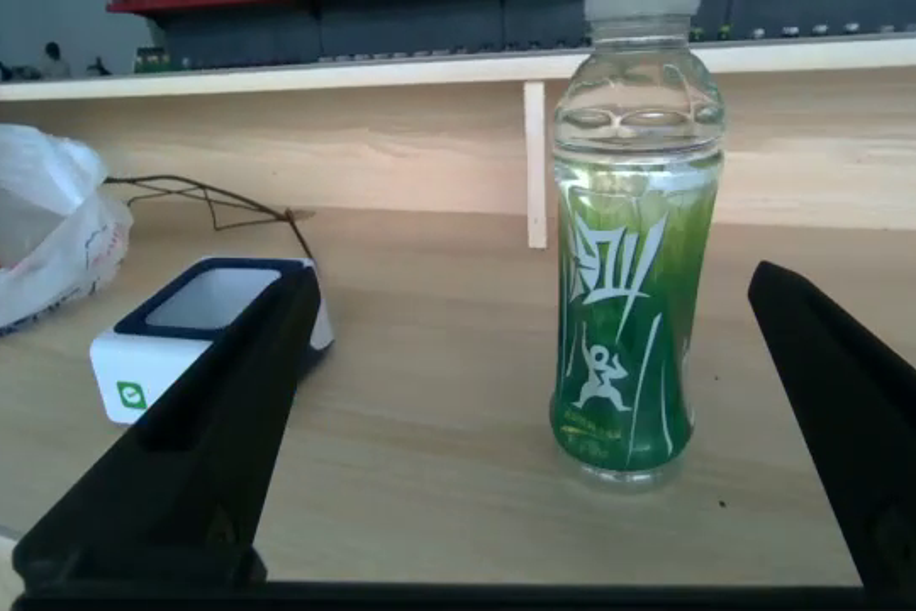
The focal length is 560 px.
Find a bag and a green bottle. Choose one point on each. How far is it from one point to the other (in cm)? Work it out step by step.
Bag: at (46, 248), depth ≈ 48.3 cm
Green bottle: at (638, 153), depth ≈ 19.4 cm
Difference in the image plane ≈ 44.7 cm
Depth difference = 48.3 − 19.4 = 28.9 cm
Total distance = √(difference in the image plane² + depth difference²) = √(44.7² + 28.9²) = 53.2 cm
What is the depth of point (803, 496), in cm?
26.2
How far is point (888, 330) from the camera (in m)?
0.379
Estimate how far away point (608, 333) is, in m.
0.228
